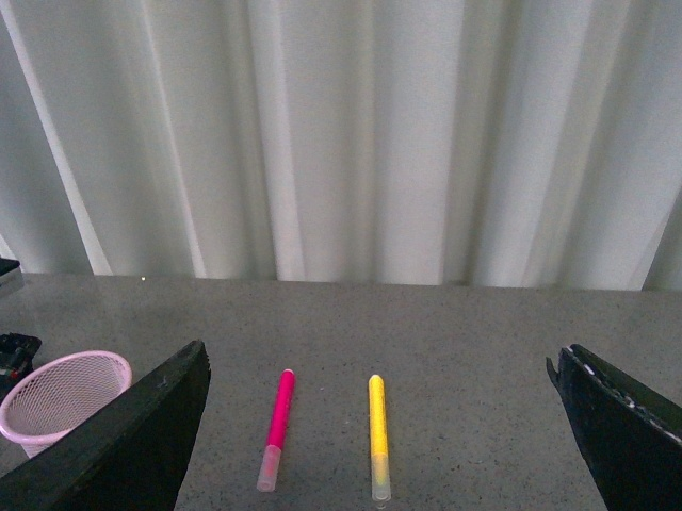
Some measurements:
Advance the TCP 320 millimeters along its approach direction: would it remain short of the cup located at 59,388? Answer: no
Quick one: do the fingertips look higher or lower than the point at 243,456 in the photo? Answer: higher
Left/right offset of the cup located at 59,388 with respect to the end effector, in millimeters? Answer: left by 247 millimeters
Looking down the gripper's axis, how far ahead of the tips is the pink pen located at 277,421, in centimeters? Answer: 20.3 centimeters
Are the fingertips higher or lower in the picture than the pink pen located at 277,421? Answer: higher
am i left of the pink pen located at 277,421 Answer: no
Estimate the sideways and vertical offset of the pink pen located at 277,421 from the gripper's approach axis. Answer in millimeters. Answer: left by 71 millimeters, down by 273 millimeters
